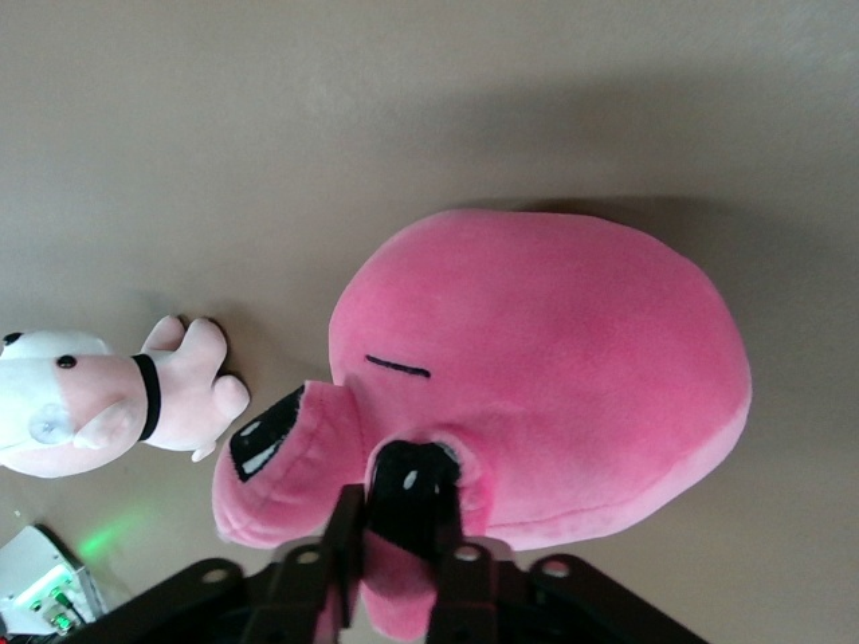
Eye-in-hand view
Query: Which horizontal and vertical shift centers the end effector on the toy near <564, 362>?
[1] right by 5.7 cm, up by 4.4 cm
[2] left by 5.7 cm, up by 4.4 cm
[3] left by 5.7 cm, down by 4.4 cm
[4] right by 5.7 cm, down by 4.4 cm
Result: [1]
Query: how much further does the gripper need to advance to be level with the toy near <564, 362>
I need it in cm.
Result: 2.1 cm
